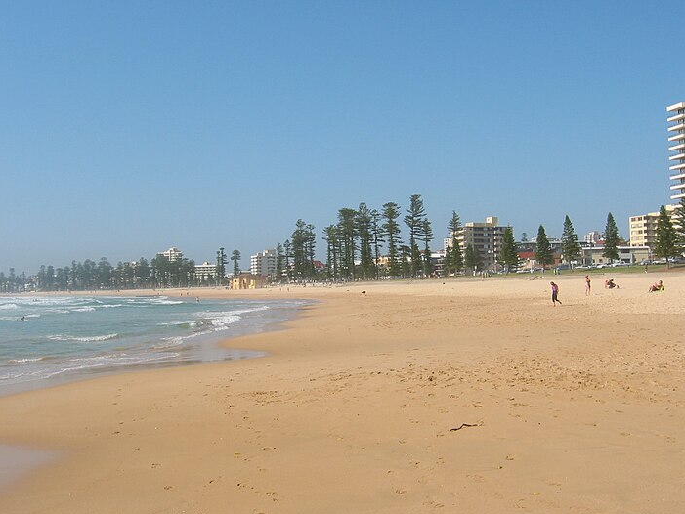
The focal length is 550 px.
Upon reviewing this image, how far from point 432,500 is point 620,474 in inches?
65.1

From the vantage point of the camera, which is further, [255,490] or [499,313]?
[499,313]

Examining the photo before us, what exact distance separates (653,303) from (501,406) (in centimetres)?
1721

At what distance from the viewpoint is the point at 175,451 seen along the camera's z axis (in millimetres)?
6260

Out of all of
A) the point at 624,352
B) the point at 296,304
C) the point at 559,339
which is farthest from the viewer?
the point at 296,304

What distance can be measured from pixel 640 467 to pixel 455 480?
1.60 m

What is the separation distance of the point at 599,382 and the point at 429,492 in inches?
185

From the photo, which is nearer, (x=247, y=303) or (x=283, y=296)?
(x=247, y=303)

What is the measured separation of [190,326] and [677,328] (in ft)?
69.7

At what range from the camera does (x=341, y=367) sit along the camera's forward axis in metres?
11.5

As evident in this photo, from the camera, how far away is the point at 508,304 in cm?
2878

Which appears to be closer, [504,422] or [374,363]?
[504,422]

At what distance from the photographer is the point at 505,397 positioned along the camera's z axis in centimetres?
757

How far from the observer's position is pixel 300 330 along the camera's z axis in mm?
22862

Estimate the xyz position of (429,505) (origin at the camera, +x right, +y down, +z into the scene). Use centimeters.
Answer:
(67, 192, 426)

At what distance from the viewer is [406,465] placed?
5.19 m

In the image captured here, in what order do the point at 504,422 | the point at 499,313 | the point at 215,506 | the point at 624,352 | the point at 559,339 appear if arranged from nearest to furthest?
the point at 215,506 < the point at 504,422 < the point at 624,352 < the point at 559,339 < the point at 499,313

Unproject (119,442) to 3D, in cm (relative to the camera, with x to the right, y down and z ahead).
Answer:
(-279, 232, 692)

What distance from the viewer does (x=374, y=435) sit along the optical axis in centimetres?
628

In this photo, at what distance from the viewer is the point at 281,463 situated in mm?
5526

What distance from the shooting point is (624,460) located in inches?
195

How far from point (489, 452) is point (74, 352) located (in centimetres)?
1638

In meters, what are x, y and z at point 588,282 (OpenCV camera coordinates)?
(13.35, 1.42, 29.77)
